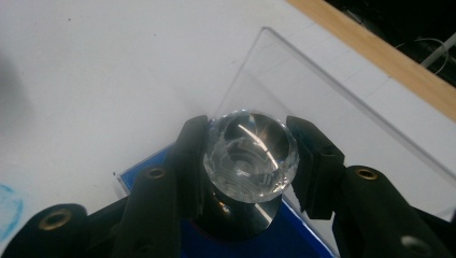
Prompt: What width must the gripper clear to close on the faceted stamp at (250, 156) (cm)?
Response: 3

